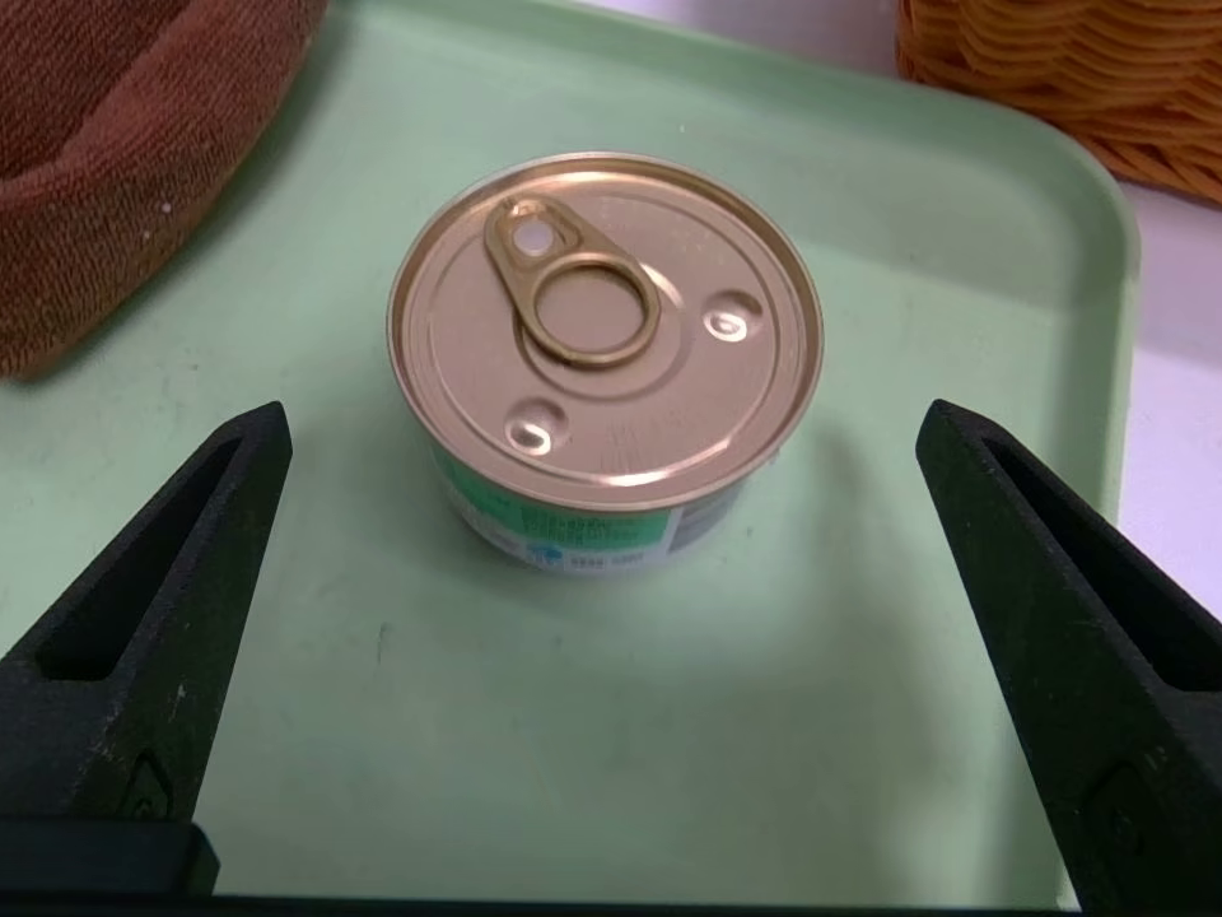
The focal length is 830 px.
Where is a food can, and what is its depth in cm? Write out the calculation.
Position in the image: (605, 316)
Edges: (430, 433), (804, 268)
Apparent size = √((804 − 430)² + (433 − 268)²) = 409 px
Physical size ≈ 6.4 cm
Distance from the camera = focal length × physical size ÷ apparent size = 830 × 6.4 ÷ 409 = 13.0 cm
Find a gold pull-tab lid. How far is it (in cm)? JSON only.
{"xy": [542, 243], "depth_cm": 13.4}
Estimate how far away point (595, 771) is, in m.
0.133
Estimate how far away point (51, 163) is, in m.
0.128
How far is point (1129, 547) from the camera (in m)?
0.086
